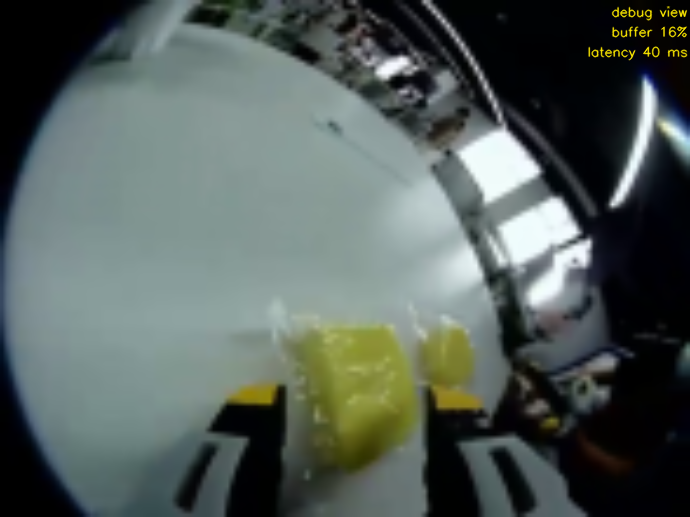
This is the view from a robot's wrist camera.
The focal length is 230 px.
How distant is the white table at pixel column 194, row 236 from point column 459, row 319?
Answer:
About 0.408 meters
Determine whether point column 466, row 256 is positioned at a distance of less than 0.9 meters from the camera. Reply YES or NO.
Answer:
YES
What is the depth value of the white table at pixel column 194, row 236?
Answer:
About 0.119 meters
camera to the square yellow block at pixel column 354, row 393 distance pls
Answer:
About 0.115 meters
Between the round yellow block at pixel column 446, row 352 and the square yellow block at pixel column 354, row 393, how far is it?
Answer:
About 0.148 meters
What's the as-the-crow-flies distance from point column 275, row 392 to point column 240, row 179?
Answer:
About 0.167 meters
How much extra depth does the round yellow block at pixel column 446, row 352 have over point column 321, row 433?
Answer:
About 0.098 meters
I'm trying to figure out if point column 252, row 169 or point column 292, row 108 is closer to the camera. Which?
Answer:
Point column 252, row 169
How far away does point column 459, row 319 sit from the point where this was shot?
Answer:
About 0.383 meters
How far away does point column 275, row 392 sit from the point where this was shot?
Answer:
About 0.092 meters
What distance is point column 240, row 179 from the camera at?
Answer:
About 0.164 meters
